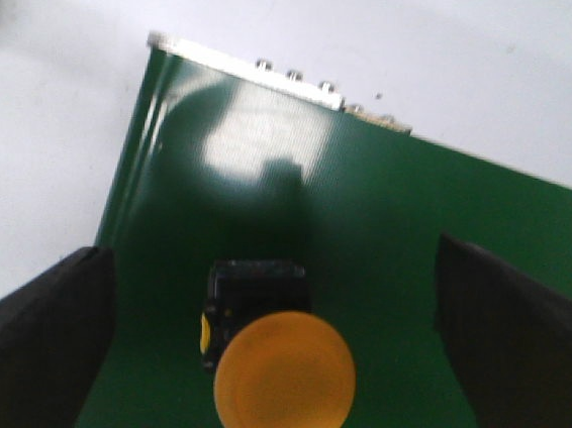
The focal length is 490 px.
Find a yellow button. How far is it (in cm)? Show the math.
Position in the image: (286, 369)
Edge pixels: (217, 369), (354, 369)
Apparent size = 354 - 217 = 137 px
True size ≈ 3.2 cm
Distance = focal length * true size / apparent size = 490 * 3.2 / 137 = 11.4 cm
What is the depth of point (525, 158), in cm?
29.9
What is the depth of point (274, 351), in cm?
11.3
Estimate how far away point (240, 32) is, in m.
0.264
